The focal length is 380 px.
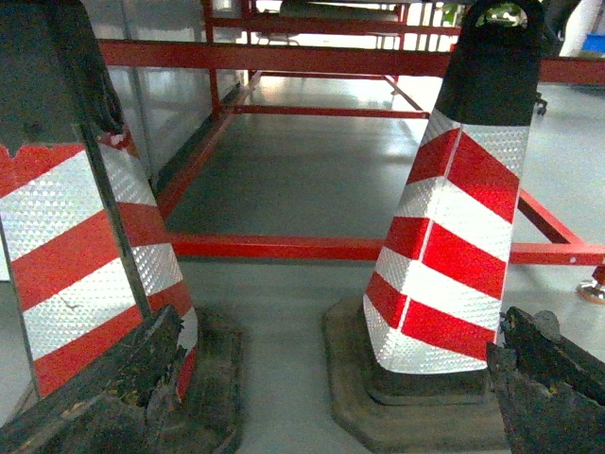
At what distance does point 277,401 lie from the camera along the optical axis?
69.9 cm

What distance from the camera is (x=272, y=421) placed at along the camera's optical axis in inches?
26.22

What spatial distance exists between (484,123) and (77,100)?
469 millimetres

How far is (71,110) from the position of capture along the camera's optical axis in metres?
0.385

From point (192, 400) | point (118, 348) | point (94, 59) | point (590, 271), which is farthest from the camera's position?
point (590, 271)

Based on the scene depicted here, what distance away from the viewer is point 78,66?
391 mm

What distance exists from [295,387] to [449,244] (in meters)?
0.400

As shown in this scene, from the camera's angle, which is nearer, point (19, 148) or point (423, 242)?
point (19, 148)

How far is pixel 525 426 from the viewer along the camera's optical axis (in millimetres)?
85

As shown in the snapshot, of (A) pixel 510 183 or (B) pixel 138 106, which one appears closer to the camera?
(A) pixel 510 183

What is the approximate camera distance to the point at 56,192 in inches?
16.26

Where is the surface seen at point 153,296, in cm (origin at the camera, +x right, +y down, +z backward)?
(-20.8, 8.0, -50.3)

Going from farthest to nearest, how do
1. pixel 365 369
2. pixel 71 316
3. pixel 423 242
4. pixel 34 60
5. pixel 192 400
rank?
1. pixel 365 369
2. pixel 192 400
3. pixel 423 242
4. pixel 71 316
5. pixel 34 60

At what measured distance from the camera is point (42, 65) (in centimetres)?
36.5

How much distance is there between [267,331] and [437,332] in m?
0.383

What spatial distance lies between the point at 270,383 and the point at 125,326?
1.136 feet

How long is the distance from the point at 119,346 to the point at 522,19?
55.1 cm

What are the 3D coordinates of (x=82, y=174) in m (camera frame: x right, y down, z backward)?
(-0.246, -0.066, -0.408)

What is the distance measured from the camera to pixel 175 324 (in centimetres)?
12.4

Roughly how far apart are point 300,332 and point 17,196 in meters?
0.581

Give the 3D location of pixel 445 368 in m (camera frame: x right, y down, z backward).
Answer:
(0.225, 0.222, -0.637)

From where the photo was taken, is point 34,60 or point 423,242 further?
point 423,242

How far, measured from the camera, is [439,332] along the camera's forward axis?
0.608 m
